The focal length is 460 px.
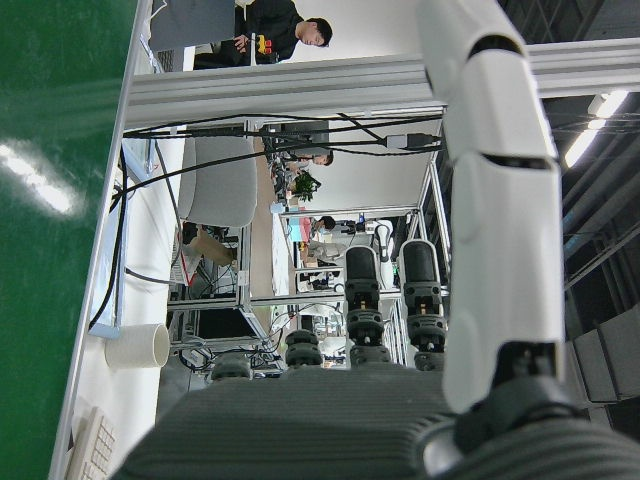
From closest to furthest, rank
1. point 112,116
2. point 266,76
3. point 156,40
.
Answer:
point 112,116 < point 266,76 < point 156,40

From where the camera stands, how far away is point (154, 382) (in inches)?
43.32

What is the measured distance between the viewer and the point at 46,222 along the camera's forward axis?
0.261 meters

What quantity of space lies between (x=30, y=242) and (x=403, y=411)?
214 millimetres

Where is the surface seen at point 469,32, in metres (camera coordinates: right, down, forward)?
(0.048, -0.068, 0.149)

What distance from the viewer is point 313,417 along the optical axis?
0.444 ft

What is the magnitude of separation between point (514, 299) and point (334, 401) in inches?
2.51

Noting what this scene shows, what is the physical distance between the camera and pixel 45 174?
0.264 metres

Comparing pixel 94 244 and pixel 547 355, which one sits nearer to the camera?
pixel 547 355

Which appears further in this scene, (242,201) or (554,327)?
(242,201)

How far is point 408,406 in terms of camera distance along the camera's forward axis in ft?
0.477

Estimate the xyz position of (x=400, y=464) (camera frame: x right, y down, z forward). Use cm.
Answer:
(1.6, 4.5, 9.5)

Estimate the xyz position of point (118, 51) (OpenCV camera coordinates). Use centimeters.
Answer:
(-16.7, -15.8, 38.0)

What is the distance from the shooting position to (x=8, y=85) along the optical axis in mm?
237

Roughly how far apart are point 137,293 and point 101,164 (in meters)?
0.765

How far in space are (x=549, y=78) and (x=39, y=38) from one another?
511 millimetres

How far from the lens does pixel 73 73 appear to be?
0.302 meters

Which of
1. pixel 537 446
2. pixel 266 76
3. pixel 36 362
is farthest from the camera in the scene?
pixel 266 76

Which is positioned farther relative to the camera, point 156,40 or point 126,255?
point 156,40

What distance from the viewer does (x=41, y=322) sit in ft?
0.822

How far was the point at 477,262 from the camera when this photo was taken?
9.7 cm

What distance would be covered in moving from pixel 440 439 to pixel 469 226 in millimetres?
46

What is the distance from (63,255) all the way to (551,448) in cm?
27.5
